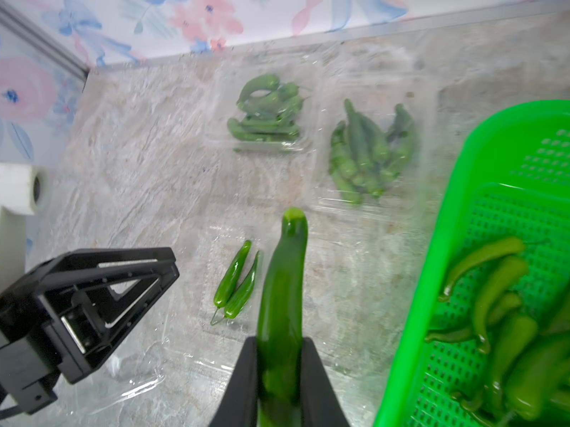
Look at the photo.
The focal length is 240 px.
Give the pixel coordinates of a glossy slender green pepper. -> [283, 280]
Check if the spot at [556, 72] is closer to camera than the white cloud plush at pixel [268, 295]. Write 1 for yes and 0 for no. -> I can't see the white cloud plush here.
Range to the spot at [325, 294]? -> About 32.4 centimetres from the camera.
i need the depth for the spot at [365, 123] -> Close to 32.9 centimetres.
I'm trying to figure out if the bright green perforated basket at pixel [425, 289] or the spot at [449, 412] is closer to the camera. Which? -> The bright green perforated basket at pixel [425, 289] is closer.
